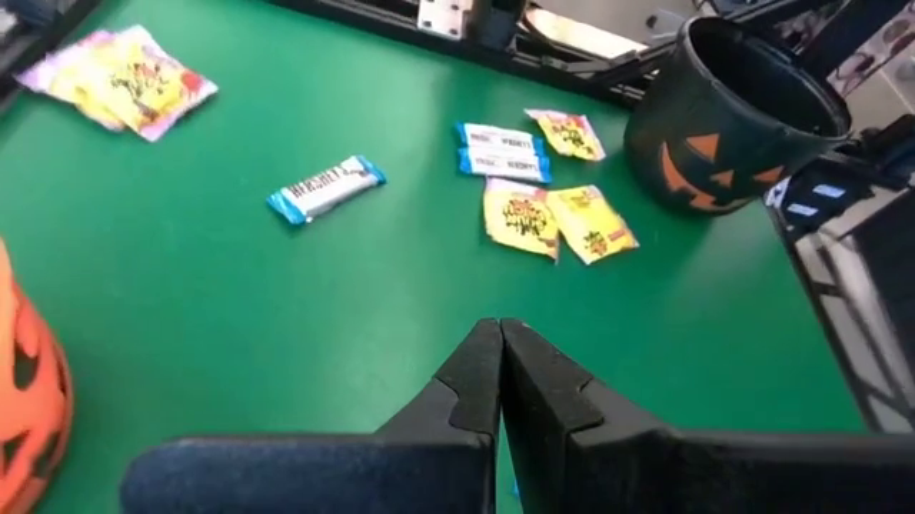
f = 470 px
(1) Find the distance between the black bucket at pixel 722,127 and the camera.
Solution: 382 mm.
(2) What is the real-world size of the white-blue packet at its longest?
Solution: 90 mm.
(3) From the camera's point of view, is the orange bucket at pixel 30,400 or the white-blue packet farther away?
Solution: The white-blue packet.
